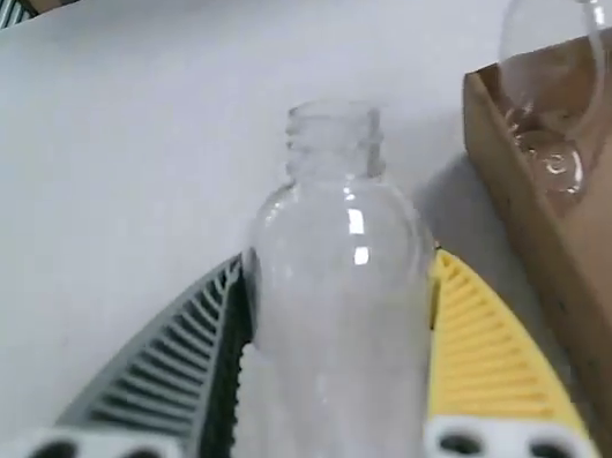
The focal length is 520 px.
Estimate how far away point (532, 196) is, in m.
0.18
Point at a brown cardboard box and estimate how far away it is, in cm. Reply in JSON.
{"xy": [603, 261], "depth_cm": 21.1}
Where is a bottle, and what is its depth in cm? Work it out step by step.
Pixel: (341, 253)
Edges: (255, 279), (427, 279)
Span in the image = 427 - 255 = 172 px
Actual span: about 3.6 cm
Depth = focal length * actual span / span in the image = 520 * 3.6 / 172 = 10.9 cm
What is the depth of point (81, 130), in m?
0.33
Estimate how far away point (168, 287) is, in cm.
25.0
